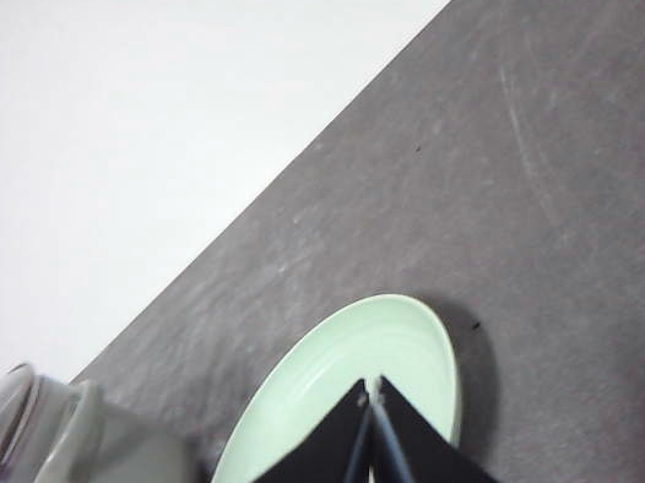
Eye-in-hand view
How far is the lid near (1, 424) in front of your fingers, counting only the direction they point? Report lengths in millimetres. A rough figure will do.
Something like 169 millimetres.
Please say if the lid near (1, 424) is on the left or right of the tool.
Left, I think.
